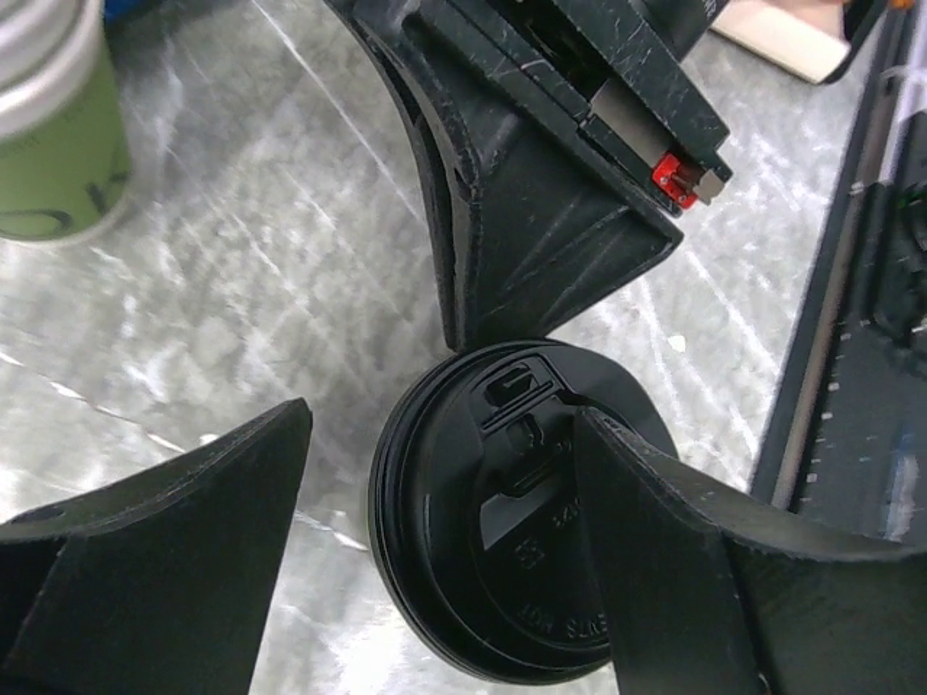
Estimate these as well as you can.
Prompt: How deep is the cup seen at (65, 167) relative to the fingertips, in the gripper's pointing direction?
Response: 7.4 centimeters

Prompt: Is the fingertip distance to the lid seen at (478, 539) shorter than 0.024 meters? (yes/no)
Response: no

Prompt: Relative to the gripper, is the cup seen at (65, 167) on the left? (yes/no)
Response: yes

